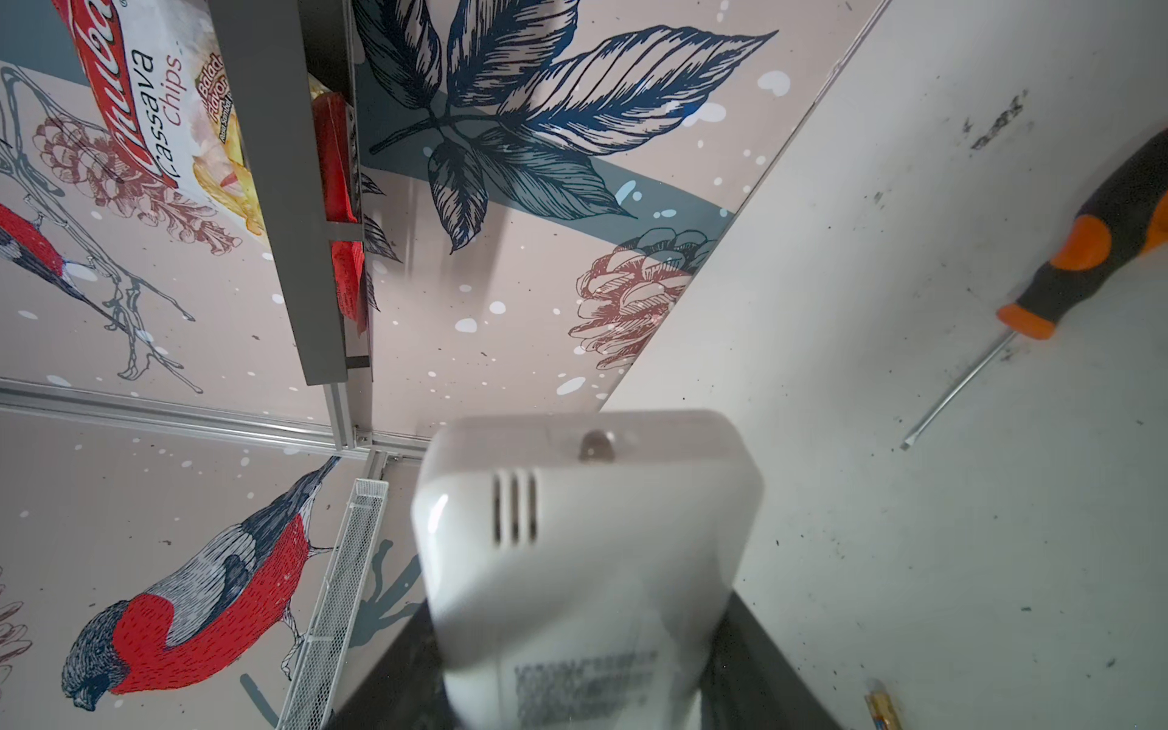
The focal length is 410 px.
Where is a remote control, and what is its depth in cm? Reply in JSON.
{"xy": [587, 555], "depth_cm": 6.2}
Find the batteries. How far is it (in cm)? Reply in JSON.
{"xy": [881, 704], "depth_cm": 20.9}
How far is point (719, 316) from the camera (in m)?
0.412
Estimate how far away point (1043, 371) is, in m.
0.178
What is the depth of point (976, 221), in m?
0.213
